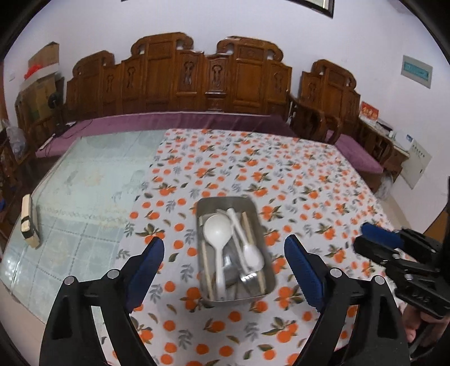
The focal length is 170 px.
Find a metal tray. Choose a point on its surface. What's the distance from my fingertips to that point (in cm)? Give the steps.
Where the fingertips would meet: at (224, 236), depth ≈ 13.1 cm
Metal tray: at (239, 300), depth ≈ 22.2 cm
Forward = object depth − fingertip depth = 22.2 − 13.1 = 9.1 cm
Right of the fingertips ≈ 2.2 cm
Down from the fingertips ≈ 12.8 cm
Straight-line distance = √(forward² + right² + down²) = √(9.1² + 2.2² + 12.8²) = 15.9 cm
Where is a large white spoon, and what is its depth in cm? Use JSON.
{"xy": [215, 231], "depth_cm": 33.1}
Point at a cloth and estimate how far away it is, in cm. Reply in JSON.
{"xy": [281, 174], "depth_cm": 53.0}
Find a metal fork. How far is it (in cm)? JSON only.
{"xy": [249, 277], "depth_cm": 28.9}
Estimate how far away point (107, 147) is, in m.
0.580
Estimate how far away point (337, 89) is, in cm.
112.2
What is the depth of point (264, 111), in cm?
125.1
